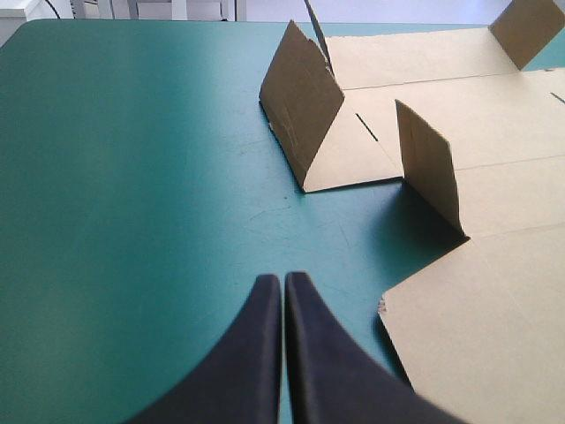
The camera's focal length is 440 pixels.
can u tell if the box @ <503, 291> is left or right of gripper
right

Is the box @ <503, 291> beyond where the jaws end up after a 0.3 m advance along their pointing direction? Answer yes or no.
no

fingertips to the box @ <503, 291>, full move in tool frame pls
0.165 m right / 0.113 m down / 0.174 m forward

